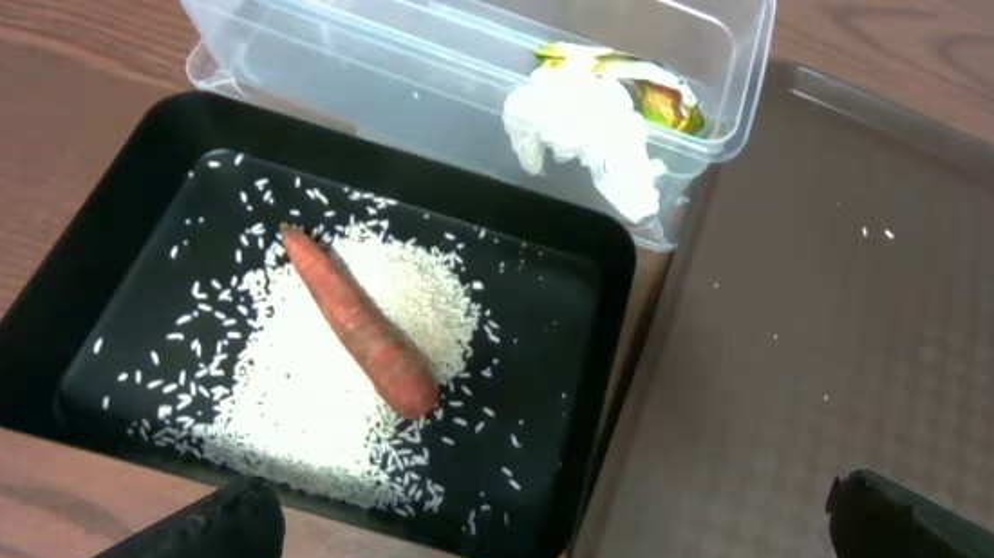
Right now, the carrot located at <393, 362> is 20.9 cm from the gripper tips.
Distance from the claw tips to the black tray located at <100, 266> is estimated at 31.2 cm.
